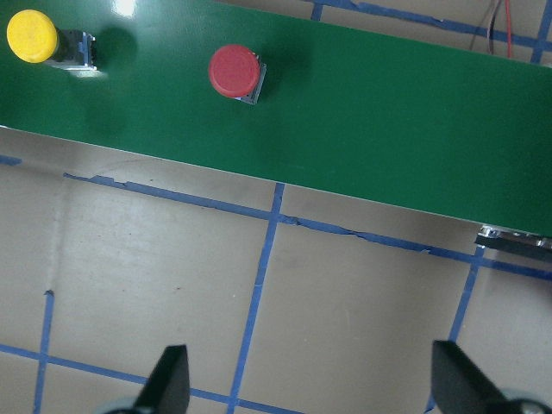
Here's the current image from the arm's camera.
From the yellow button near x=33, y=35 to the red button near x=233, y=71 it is 0.157 m.
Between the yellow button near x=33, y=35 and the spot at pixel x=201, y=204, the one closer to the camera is the yellow button near x=33, y=35.
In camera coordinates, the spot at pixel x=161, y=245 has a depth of 0.472 m.
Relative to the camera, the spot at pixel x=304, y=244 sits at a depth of 0.464 m.
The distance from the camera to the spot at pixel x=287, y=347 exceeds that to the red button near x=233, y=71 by 0.178 m.
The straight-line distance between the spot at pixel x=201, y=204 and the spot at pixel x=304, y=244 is 0.128 m.
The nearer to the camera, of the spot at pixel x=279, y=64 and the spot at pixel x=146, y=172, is the spot at pixel x=279, y=64.
